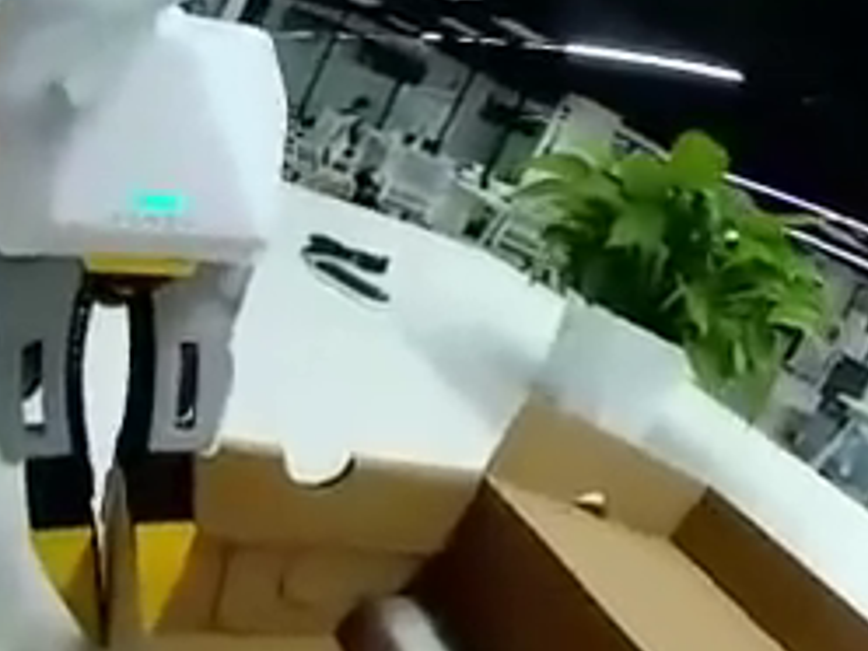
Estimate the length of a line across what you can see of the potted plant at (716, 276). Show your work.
Actual size: about 25.2 cm
Endpoints: (574, 297), (813, 262)
Size in pixels = sqrt((813 - 574)^2 + (297 - 262)^2) = 242 px
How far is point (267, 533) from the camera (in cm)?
26.3
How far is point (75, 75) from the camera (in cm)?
11.2
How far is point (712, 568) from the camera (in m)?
0.40
